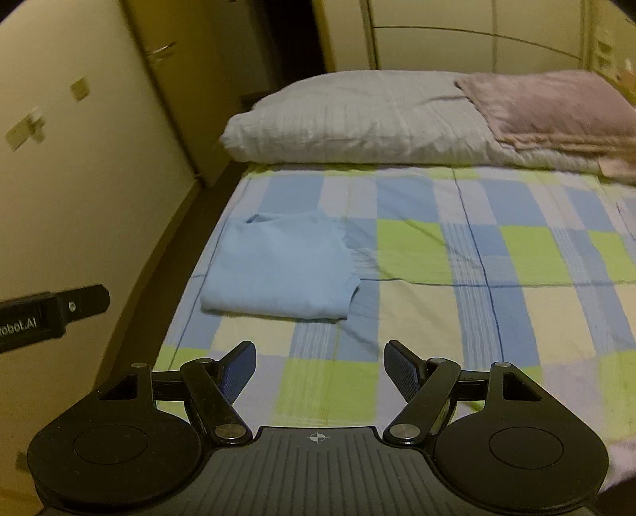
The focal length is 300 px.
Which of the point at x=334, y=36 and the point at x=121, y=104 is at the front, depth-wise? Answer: Pretty sure it's the point at x=121, y=104.
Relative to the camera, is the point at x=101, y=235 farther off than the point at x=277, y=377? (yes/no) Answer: yes
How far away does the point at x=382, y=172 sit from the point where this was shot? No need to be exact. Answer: Around 757 millimetres.
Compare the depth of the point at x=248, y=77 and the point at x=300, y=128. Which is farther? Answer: I think the point at x=248, y=77.
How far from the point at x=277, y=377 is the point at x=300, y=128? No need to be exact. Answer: About 631 millimetres.
